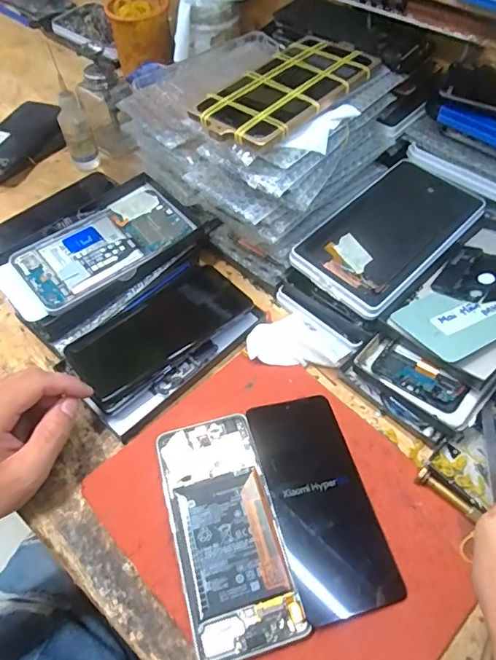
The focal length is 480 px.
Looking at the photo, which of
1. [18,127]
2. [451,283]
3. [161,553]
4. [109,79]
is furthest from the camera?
[18,127]

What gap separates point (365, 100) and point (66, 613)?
571mm

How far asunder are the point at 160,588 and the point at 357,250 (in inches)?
12.35

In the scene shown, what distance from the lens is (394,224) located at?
0.453m

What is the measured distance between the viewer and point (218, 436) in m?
0.382

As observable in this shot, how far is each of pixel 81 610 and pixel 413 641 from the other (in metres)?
0.355

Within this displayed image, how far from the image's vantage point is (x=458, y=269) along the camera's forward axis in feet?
1.416

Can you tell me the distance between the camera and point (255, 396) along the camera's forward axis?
0.404m

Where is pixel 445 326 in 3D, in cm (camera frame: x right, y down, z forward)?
(16.2, -0.3, 39.4)

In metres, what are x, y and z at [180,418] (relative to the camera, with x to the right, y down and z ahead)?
(-0.056, 0.073, 0.397)

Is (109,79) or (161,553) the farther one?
(109,79)

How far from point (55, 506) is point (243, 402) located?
0.164m

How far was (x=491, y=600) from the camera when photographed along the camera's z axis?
23.4cm

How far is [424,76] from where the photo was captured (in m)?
0.470

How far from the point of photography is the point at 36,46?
2.545 feet

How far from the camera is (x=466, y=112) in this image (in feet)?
1.371

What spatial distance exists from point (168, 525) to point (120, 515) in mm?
38

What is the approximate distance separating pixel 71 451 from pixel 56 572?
0.224 m

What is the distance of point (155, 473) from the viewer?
14.48 inches

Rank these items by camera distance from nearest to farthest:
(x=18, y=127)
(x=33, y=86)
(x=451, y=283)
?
(x=451, y=283), (x=18, y=127), (x=33, y=86)

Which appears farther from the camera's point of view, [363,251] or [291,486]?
[363,251]

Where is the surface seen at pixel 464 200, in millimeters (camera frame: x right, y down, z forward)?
(206, -123, 458)

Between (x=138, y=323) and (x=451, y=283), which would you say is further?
(x=138, y=323)
